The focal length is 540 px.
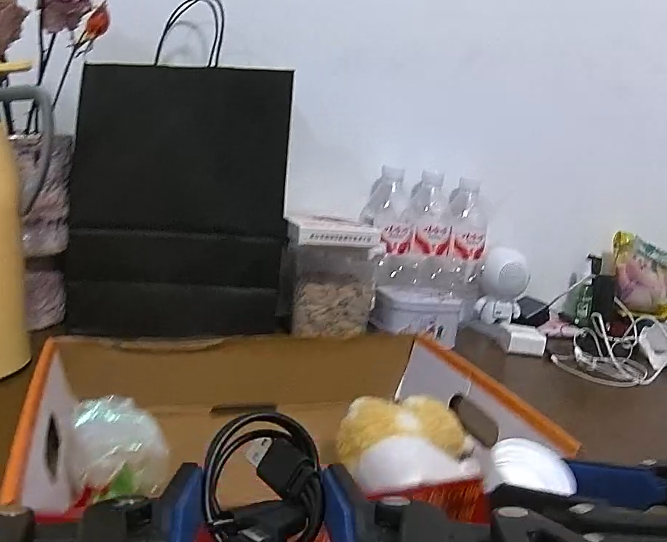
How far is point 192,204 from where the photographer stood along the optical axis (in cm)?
60.8

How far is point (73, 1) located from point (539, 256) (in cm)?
77.5

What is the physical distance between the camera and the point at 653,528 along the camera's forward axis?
13.1cm

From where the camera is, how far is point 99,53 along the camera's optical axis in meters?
0.639

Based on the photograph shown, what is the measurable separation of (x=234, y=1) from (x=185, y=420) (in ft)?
1.832

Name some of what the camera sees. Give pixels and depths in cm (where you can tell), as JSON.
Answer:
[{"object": "black paper bag", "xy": [182, 203], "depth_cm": 60.6}, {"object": "open cardboard box", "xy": [233, 367], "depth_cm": 44.3}, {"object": "coiled black cable", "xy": [266, 490]}]

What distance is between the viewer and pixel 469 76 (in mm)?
782

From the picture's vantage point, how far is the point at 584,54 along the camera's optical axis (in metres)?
0.826

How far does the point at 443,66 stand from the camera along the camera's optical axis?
30.24 inches

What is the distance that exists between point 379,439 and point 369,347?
0.154 m

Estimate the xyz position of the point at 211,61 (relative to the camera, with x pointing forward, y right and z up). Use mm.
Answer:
(652, -149, 275)

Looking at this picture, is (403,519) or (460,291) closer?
(403,519)

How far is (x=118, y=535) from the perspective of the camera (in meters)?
0.079

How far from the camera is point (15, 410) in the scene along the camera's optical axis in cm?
39.4

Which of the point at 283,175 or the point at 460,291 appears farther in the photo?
the point at 460,291

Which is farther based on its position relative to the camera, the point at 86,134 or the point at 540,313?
the point at 540,313

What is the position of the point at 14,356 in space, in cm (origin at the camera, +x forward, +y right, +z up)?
(45.9, -31.2, -7.6)

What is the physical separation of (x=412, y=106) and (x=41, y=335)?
0.592 m
